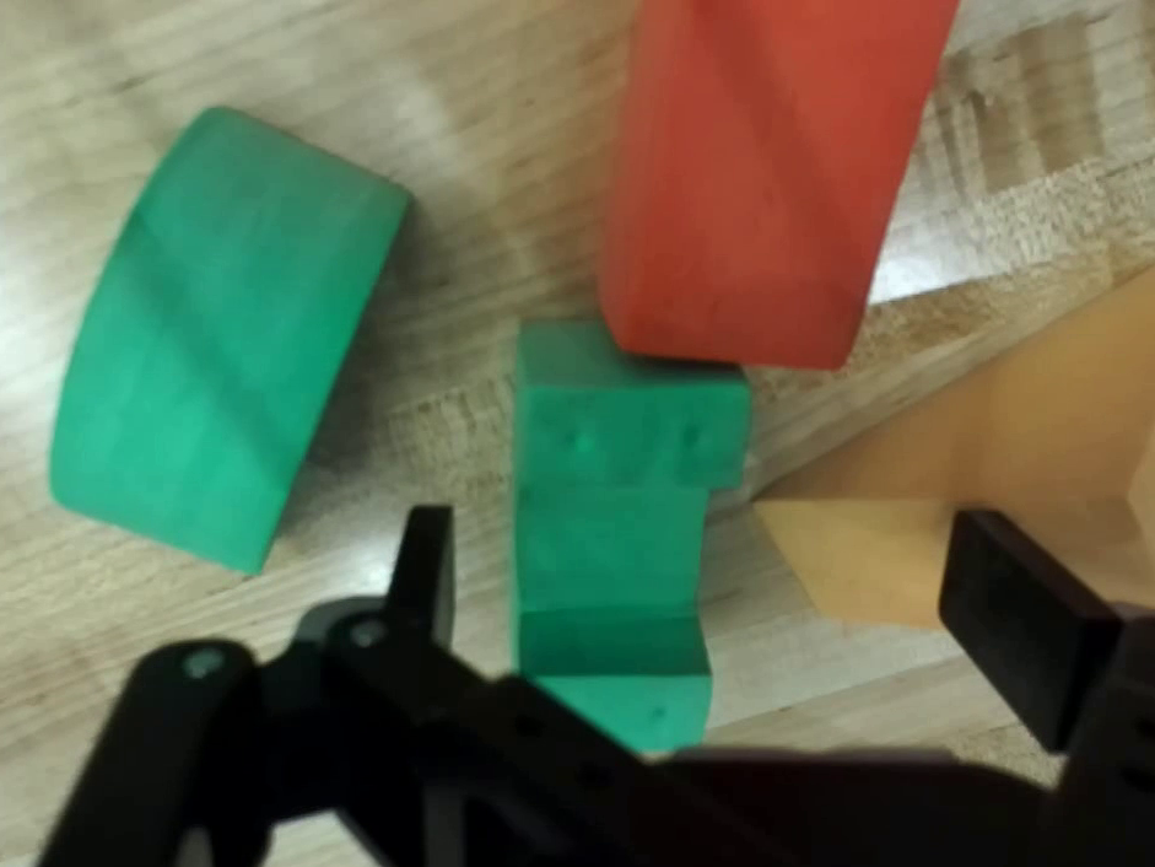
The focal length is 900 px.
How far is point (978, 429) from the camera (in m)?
0.168
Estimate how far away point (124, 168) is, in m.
0.162
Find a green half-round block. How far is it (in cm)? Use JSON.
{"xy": [230, 345], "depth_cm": 13.6}
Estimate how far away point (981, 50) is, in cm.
16.0
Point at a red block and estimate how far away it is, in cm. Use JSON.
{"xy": [757, 184], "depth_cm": 12.8}
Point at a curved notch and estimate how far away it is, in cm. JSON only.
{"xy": [610, 552], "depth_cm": 17.0}
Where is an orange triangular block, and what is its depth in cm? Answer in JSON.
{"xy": [1052, 416], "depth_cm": 15.9}
